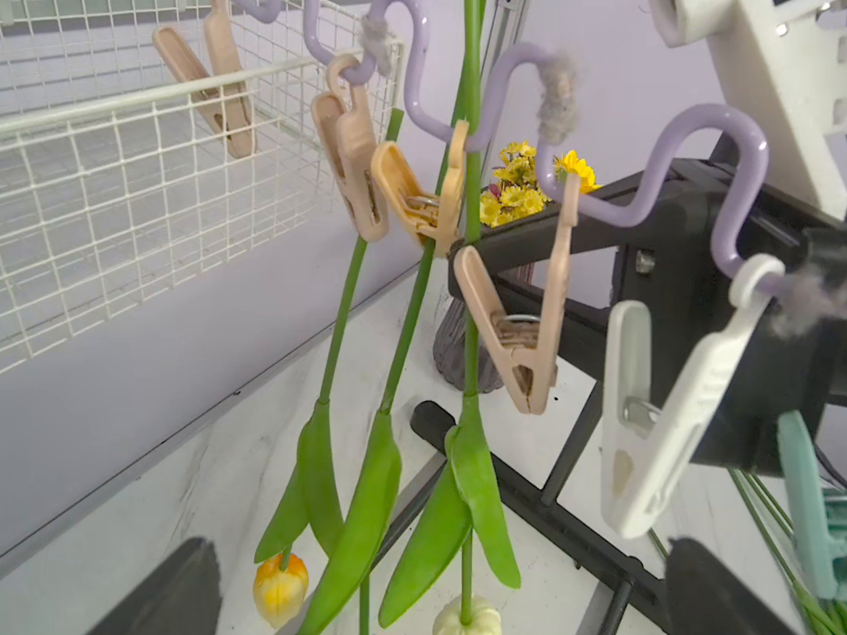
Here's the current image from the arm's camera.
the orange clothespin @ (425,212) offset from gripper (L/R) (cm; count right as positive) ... -0.8
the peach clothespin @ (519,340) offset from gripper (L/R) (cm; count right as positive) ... 2.3
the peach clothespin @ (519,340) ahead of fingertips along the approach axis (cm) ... 8.0
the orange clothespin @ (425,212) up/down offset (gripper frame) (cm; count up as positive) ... 2.2
